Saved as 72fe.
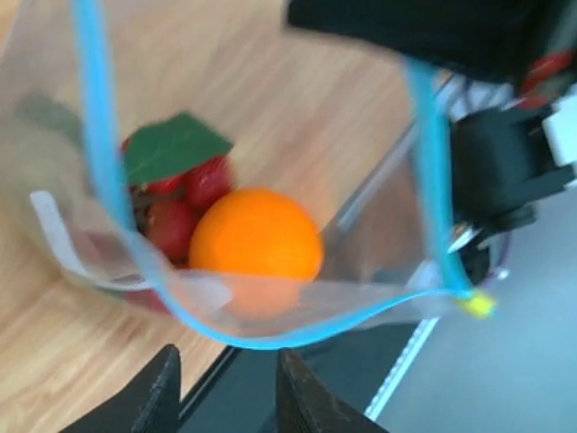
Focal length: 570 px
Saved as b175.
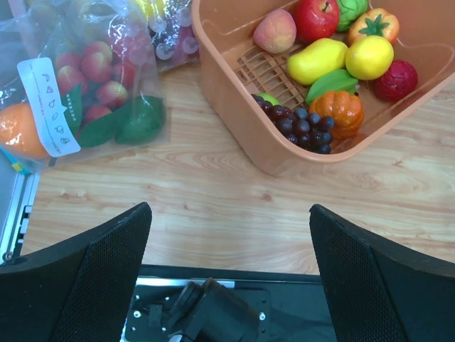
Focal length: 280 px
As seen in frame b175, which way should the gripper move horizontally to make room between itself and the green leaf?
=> right
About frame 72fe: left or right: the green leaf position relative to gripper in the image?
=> left
